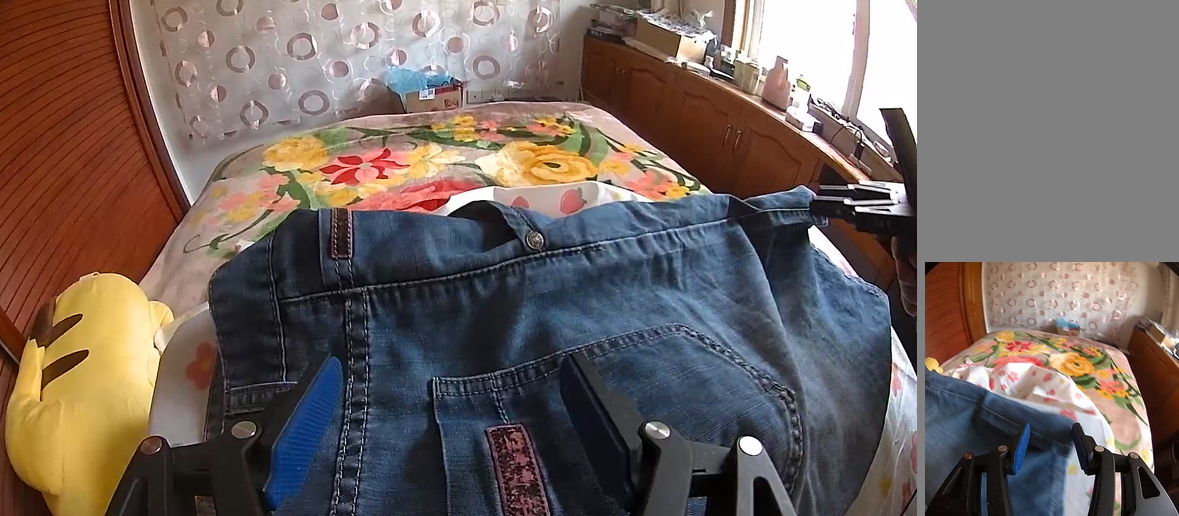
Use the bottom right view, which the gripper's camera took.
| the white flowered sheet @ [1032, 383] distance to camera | 56.9 centimeters |
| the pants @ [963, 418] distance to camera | 15.1 centimeters |
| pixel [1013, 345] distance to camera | 92.6 centimeters |
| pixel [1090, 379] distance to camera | 70.7 centimeters |
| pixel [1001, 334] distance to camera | 102.5 centimeters |
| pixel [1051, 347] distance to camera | 93.5 centimeters |
